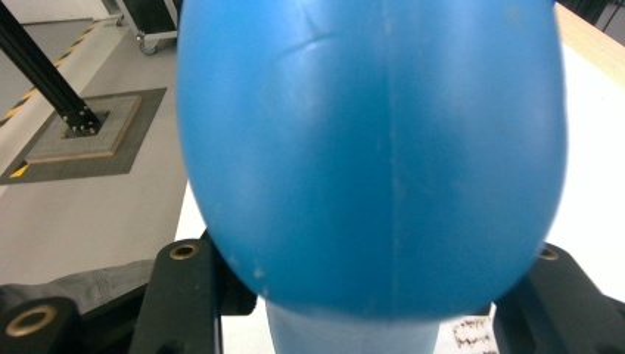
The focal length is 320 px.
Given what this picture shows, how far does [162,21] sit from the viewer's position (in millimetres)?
1965

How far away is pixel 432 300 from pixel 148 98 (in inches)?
78.53

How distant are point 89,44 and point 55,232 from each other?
1705 millimetres

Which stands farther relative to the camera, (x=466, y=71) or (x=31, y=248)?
(x=31, y=248)

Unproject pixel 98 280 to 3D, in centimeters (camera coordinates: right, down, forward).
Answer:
(-27.3, 13.3, 40.6)

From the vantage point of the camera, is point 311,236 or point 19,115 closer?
point 311,236

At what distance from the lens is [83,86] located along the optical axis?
6.303 ft

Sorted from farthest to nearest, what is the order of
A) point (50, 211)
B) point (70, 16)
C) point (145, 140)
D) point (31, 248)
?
point (70, 16) → point (145, 140) → point (50, 211) → point (31, 248)

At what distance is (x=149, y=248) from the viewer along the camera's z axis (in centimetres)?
113.7

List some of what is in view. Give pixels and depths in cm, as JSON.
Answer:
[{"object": "bottle", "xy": [369, 148], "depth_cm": 4.5}]

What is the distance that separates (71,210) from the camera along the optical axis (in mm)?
1298

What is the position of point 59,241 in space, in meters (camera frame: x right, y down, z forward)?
(-0.954, 0.244, 1.203)

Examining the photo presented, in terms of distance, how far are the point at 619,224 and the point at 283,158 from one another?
1.108ft

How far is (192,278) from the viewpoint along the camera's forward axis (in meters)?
0.068

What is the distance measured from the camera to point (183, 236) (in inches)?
11.96

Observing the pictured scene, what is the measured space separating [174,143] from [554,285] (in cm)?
158.6

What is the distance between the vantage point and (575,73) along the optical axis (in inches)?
15.49

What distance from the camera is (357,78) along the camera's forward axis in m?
0.043
